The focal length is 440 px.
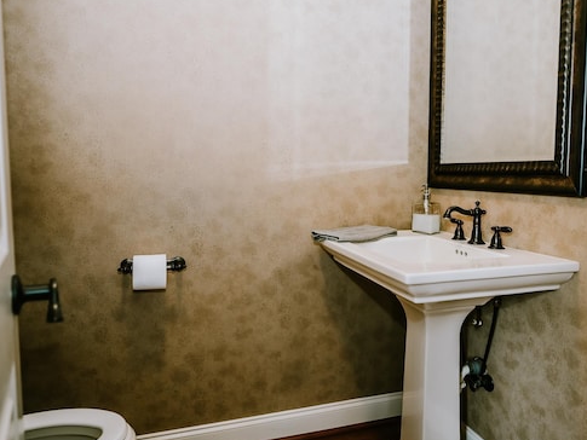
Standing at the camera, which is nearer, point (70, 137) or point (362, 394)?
point (70, 137)

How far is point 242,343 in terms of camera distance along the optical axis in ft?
6.08

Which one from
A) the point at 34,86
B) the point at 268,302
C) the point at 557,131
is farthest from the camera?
the point at 268,302

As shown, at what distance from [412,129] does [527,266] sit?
924 mm

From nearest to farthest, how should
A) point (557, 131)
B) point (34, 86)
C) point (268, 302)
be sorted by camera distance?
point (557, 131)
point (34, 86)
point (268, 302)

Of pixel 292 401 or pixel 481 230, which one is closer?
pixel 481 230

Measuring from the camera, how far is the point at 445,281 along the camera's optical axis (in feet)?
3.89

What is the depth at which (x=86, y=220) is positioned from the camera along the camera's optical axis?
1663 mm

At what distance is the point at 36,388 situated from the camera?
1677mm

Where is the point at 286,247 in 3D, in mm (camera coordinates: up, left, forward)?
(-114, 28, 1871)

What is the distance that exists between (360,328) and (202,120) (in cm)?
112

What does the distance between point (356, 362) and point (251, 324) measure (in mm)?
526

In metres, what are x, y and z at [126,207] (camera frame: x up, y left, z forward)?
(0.05, 0.62, 1.69)

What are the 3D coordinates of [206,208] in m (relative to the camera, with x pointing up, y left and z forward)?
(0.05, 0.34, 1.76)

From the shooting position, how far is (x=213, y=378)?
1836mm

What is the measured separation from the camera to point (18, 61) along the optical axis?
1553 mm

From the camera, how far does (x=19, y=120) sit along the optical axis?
157cm

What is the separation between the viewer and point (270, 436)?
191 centimetres

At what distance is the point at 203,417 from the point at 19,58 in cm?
149

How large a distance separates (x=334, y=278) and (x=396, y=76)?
3.05 ft

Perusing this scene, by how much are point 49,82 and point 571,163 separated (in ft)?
5.66

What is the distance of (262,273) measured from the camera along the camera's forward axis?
1.85m
